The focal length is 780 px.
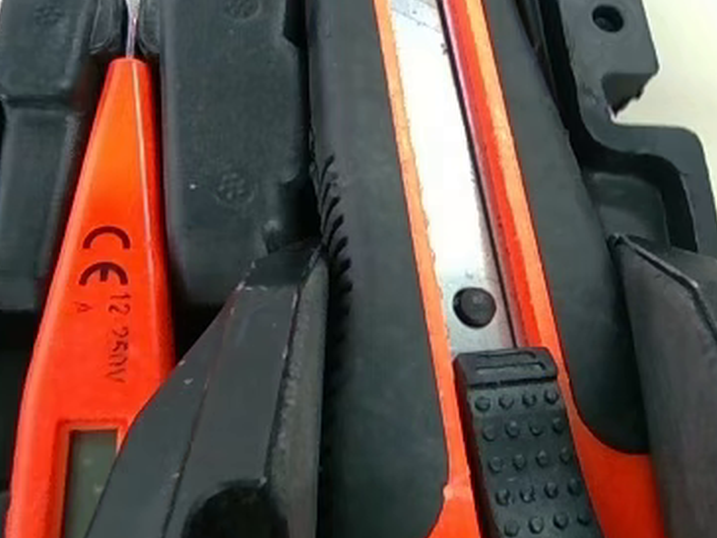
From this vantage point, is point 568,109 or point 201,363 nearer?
point 201,363

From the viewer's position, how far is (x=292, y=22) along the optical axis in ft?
0.379

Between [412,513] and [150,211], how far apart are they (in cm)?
5.0

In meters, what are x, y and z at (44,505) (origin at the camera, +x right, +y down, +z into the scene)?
(-0.033, 0.025, 0.086)

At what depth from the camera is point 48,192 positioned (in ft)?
0.339

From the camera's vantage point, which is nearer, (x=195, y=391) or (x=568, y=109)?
(x=195, y=391)

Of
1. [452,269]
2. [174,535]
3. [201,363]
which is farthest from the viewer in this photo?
[452,269]

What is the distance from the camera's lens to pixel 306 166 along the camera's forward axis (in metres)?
0.107

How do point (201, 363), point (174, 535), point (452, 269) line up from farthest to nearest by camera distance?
point (452, 269)
point (201, 363)
point (174, 535)

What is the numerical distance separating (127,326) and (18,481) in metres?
0.020

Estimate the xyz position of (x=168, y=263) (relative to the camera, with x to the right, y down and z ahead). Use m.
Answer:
(-0.024, -0.001, 0.101)

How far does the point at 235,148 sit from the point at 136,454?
0.050 metres

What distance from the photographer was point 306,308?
8.9 centimetres

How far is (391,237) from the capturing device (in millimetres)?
94

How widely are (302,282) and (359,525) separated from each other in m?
0.028

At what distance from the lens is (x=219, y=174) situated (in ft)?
0.342

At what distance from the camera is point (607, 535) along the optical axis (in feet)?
0.280

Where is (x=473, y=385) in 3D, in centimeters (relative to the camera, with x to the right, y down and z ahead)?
(1.4, 1.4, 9.4)

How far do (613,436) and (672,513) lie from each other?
0.037 ft

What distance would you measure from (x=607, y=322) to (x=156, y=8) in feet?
0.255

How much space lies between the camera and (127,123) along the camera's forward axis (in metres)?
0.106

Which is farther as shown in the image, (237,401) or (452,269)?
(452,269)

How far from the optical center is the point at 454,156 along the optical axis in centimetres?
10.6
